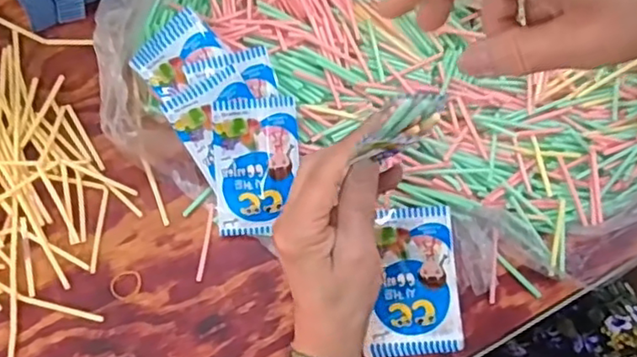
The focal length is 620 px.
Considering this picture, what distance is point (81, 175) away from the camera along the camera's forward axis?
1.630ft

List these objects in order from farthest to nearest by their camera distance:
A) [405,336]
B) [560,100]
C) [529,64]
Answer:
[560,100]
[405,336]
[529,64]

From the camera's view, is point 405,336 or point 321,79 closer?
point 405,336

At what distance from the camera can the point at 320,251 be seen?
0.351 m

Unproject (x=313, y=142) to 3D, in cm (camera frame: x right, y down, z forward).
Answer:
(-0.4, -2.9, 49.5)

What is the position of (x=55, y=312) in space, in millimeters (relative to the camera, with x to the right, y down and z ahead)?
(-198, 101, 470)

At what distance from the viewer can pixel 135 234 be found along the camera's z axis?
0.490m

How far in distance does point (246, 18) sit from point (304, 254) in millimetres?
237

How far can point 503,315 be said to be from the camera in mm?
477

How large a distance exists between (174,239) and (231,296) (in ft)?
0.210

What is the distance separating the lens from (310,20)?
501 millimetres

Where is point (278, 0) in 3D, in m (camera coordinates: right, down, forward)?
(-0.033, -0.145, 0.504)

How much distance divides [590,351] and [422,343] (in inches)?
6.37

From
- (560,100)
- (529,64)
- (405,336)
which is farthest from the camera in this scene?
(560,100)

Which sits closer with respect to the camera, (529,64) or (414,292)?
(529,64)

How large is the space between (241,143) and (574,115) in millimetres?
266

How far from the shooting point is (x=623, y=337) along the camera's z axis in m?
0.512

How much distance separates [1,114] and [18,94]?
0.90 inches

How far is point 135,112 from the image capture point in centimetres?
50.8

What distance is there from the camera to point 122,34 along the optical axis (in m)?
0.451

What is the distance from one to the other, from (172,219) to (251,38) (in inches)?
6.25

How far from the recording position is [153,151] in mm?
506

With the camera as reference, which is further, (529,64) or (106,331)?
(106,331)
